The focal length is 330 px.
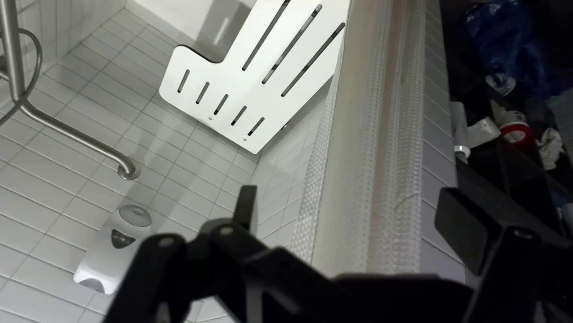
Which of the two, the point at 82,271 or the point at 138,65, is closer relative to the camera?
the point at 82,271

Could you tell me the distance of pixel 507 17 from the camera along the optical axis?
4.507 ft

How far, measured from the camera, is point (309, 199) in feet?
1.533

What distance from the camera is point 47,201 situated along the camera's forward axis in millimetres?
1130

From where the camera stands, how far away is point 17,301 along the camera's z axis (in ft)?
3.160

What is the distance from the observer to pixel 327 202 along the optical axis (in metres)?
0.438

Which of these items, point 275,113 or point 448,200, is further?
point 275,113

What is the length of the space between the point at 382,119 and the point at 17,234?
115.9 cm

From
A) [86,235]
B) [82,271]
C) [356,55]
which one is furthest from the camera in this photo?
[86,235]

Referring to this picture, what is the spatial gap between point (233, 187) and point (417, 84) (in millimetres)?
1058

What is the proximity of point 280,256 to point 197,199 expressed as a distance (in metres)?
1.399

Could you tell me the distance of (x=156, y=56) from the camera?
170.6 centimetres

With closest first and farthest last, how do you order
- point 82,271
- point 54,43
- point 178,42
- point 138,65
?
point 82,271 < point 54,43 < point 138,65 < point 178,42

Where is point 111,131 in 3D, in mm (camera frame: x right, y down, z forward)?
(-741, -126, 1386)

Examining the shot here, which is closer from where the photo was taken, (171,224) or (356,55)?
(356,55)

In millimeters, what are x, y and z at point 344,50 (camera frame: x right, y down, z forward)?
(113, -220, 649)

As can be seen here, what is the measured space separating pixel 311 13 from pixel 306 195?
31.07 inches

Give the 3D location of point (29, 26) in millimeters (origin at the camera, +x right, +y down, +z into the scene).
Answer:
(-859, -450, 1096)

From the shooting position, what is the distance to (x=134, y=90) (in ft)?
5.063

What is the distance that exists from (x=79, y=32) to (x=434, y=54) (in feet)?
4.802

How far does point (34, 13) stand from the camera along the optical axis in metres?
1.084

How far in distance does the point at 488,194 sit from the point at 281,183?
0.636m

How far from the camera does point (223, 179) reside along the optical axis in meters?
1.551
